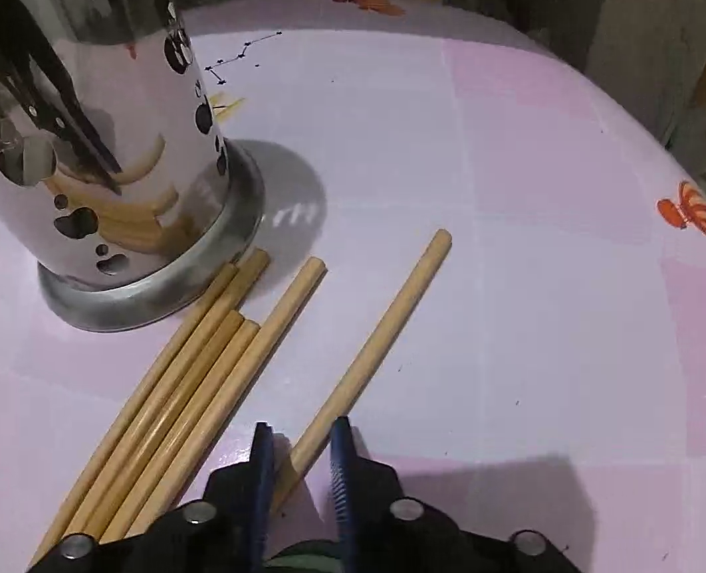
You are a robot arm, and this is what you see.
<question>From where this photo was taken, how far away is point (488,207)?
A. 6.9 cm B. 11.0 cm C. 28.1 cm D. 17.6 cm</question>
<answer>D. 17.6 cm</answer>
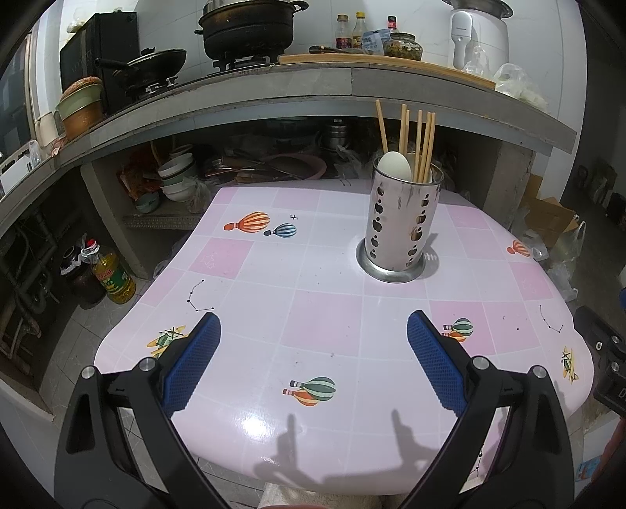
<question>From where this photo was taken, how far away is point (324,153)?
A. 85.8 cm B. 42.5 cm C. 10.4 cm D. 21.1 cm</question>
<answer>A. 85.8 cm</answer>
